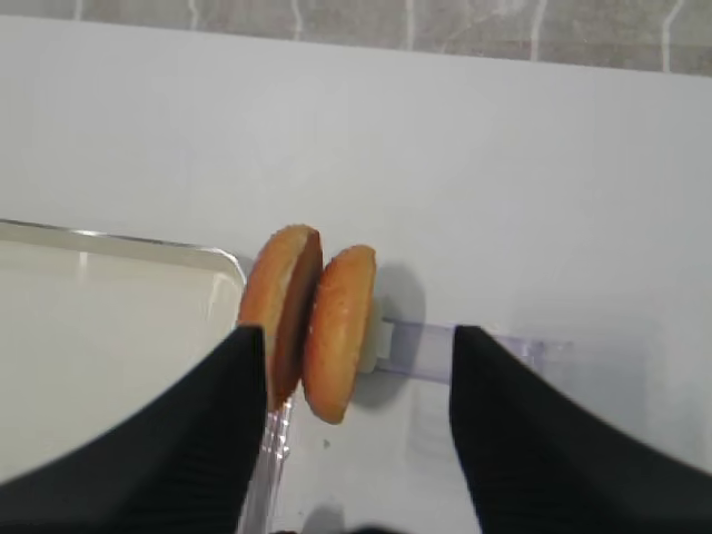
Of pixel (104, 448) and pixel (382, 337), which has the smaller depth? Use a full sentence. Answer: Checking pixel (104, 448) against pixel (382, 337), the one with less depth is pixel (104, 448).
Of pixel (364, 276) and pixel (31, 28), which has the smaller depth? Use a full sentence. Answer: Checking pixel (364, 276) against pixel (31, 28), the one with less depth is pixel (364, 276).
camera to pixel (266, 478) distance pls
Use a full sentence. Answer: The camera sees pixel (266, 478) at a depth of 329 millimetres.
